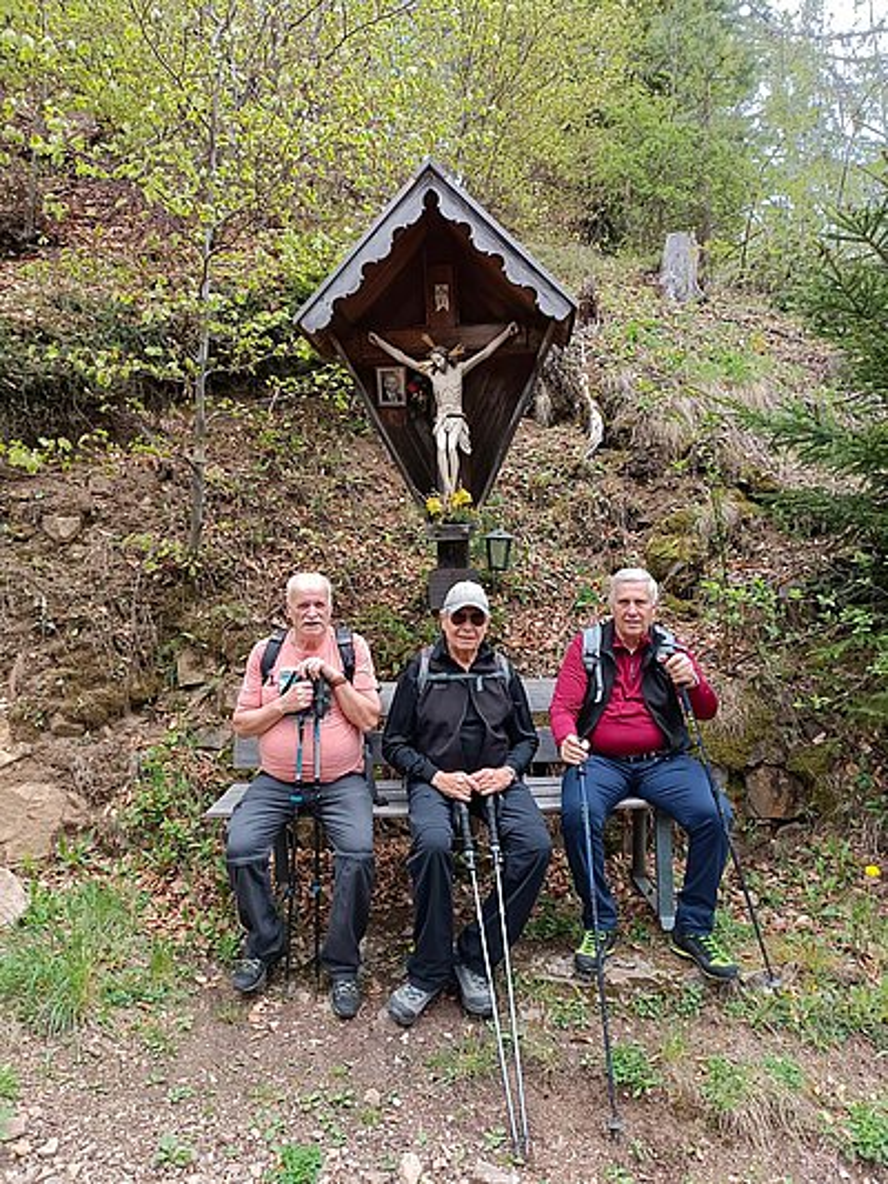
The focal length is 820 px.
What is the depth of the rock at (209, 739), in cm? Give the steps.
Opposite edges: (192, 737), (231, 737)
Physical span ≈ 23.4 cm
Span in the image = 231 − 192 = 39 px
Depth = focal length × physical span ÷ span in the image = 820 × 23.4 ÷ 39 = 492.0 cm
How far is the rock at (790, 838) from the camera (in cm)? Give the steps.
Opposite edges: (773, 854), (810, 825)
Physical span ≈ 26.0 cm
Span in the image = √((810 − 773)² + (854 − 825)²) = 47 px
Depth = focal length × physical span ÷ span in the image = 820 × 26.0 ÷ 47 = 453.6 cm
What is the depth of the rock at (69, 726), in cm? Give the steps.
Opposite edges: (49, 725), (84, 725)
Physical span ≈ 21.2 cm
Span in the image = 84 − 49 = 35 px
Depth = focal length × physical span ÷ span in the image = 820 × 21.2 ÷ 35 = 496.7 cm
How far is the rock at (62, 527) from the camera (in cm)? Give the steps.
Opposite edges: (41, 525), (83, 525)
Physical span ≈ 30.1 cm
Span in the image = 83 − 41 = 42 px
Depth = focal length × physical span ÷ span in the image = 820 × 30.1 ÷ 42 = 587.7 cm
